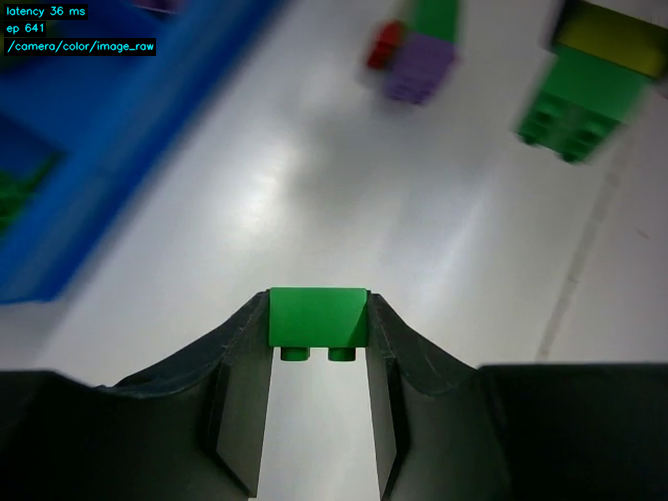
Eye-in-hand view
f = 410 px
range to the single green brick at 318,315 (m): 0.13
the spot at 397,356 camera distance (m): 0.09
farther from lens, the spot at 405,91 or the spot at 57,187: spot at 405,91
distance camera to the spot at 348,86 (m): 0.30
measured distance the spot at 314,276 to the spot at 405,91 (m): 0.14
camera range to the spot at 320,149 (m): 0.29
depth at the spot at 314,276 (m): 0.28
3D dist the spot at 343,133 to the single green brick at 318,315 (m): 0.19
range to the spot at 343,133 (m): 0.30
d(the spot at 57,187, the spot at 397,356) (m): 0.18
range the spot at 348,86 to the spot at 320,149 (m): 0.05
